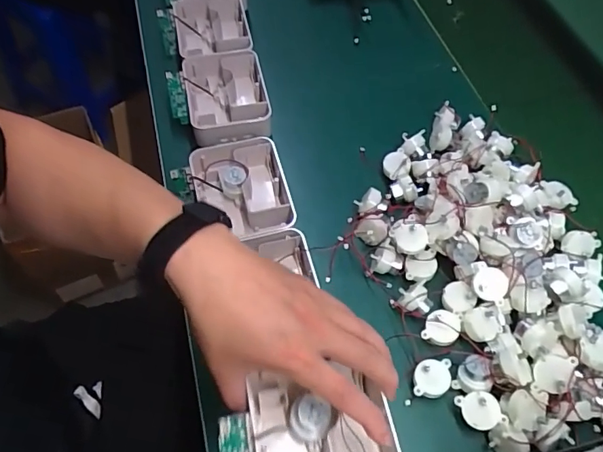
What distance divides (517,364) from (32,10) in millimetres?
1241

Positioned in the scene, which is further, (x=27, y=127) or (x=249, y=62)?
(x=249, y=62)

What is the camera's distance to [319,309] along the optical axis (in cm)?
32.8

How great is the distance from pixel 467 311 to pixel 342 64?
1.719ft

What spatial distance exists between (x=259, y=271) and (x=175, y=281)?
0.055 m

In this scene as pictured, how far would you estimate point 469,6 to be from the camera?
2.673 ft

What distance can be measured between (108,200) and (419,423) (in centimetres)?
33.5

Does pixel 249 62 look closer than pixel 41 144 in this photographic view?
No

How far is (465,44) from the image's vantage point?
78.7 centimetres

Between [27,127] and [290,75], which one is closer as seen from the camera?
[27,127]

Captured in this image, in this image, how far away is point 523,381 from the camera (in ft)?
1.388

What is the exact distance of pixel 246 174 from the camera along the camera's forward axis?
53.7 cm

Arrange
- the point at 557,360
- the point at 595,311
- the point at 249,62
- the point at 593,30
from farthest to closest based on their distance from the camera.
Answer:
the point at 593,30, the point at 249,62, the point at 595,311, the point at 557,360

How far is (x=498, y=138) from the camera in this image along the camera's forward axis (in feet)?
1.914

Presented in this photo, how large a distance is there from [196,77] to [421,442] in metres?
0.510

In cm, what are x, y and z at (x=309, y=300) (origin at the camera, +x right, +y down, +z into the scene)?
(0.6, 5.1, 32.7)

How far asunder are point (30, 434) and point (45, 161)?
278 mm

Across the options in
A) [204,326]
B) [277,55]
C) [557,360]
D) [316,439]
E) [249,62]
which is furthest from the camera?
[277,55]

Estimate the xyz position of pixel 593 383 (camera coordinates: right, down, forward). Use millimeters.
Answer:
(262, 142, 435)

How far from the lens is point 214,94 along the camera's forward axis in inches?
25.63

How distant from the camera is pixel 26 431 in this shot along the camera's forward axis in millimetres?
464

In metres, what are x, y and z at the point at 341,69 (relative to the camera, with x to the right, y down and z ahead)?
(0.071, -0.273, 0.846)

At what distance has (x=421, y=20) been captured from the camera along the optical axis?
2.317ft
